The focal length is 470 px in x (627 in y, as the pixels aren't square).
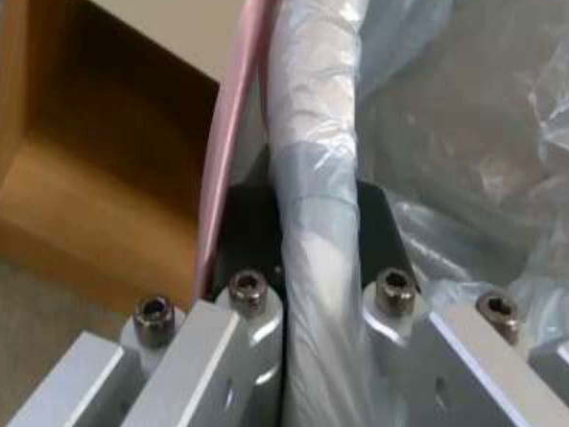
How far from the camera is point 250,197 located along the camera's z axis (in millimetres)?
121

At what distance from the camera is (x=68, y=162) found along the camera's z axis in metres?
0.469

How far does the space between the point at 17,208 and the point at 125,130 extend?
145 mm

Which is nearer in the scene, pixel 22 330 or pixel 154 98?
pixel 22 330

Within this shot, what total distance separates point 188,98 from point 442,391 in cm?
57.1

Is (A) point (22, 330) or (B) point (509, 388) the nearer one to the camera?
(B) point (509, 388)

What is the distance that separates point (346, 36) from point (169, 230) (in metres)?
0.427

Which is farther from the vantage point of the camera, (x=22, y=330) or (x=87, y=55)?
(x=87, y=55)

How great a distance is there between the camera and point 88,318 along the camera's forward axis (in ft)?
1.569

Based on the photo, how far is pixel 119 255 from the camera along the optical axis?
1.511ft

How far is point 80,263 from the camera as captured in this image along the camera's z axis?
442mm

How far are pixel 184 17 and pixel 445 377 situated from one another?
253 mm

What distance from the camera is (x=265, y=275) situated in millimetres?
104

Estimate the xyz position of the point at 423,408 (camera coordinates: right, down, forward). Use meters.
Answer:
(0.025, 0.026, 0.089)

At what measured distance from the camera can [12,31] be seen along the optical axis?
0.294m

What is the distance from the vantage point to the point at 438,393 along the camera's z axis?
0.275 ft

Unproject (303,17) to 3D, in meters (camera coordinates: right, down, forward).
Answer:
(0.004, -0.034, 0.108)

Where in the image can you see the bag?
(519,71)
